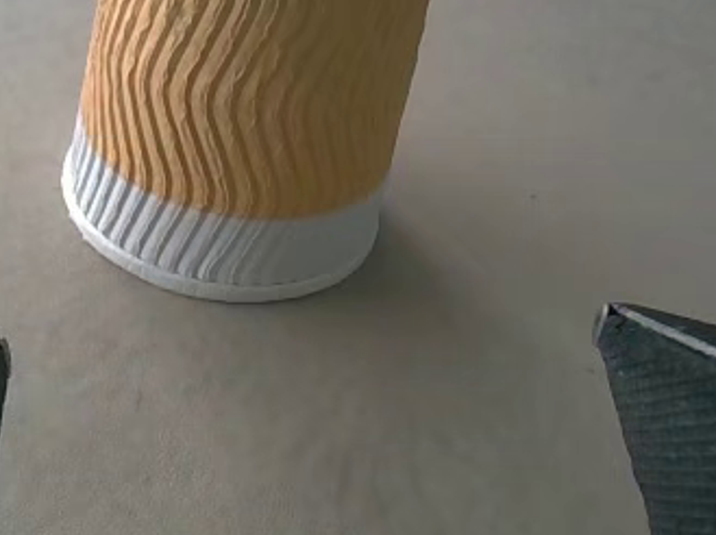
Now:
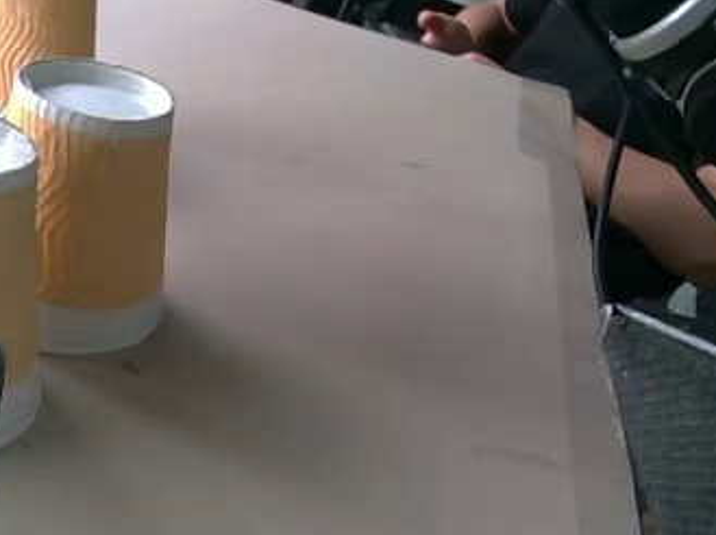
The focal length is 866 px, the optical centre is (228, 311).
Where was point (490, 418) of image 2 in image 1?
out of view
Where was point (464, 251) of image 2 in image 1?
out of view
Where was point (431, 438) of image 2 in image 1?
out of view
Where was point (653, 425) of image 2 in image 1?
on the gripper
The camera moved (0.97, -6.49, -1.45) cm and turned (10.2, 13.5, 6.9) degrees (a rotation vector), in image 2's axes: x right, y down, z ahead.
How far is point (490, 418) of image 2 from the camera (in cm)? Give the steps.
Match in image 1: out of view, so can't triangulate
Estimated depth ≈ 32.4 cm
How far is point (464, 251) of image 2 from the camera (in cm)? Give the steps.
Match in image 1: out of view, so can't triangulate
Estimated depth ≈ 44.0 cm
